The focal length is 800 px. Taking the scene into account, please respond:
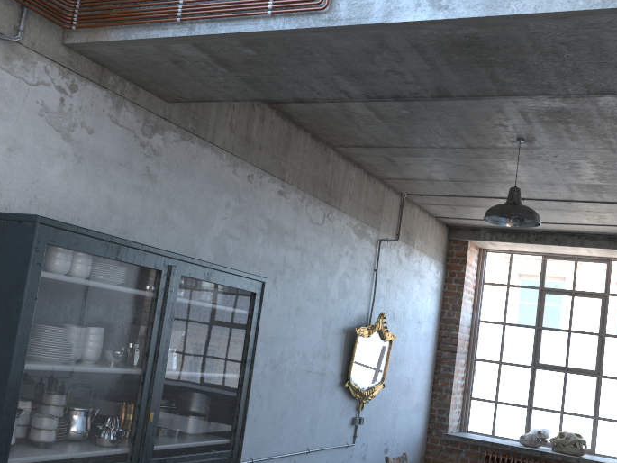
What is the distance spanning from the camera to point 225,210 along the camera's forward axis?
6533 mm

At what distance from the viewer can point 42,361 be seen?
4037 mm

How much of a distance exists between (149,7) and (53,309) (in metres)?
1.78

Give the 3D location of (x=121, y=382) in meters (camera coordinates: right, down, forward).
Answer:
(-1.08, 0.87, 4.60)

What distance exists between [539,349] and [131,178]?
27.6 ft

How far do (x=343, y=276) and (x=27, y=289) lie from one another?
5170 mm

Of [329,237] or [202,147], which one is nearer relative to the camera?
[202,147]

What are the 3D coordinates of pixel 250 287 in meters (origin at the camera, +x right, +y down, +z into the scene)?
(-0.42, 0.41, 5.81)

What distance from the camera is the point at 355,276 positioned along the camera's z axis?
9032 millimetres

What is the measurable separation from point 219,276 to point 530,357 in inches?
313

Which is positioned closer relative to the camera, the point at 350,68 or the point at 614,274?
the point at 350,68

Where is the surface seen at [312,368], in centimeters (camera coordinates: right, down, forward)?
(4, 141, 817)

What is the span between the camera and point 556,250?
468 inches

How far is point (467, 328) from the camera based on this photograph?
12.3 m

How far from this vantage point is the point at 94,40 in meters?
4.69

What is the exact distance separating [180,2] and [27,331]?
1946mm

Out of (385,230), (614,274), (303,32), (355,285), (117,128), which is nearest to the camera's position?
(303,32)

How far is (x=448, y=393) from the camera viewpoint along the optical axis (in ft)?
38.7

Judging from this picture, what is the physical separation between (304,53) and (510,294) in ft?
29.0

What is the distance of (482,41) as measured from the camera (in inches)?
155

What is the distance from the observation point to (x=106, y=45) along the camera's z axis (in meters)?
4.72

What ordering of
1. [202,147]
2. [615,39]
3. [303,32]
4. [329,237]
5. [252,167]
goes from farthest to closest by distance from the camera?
[329,237], [252,167], [202,147], [303,32], [615,39]

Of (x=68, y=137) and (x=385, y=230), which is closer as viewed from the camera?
(x=68, y=137)
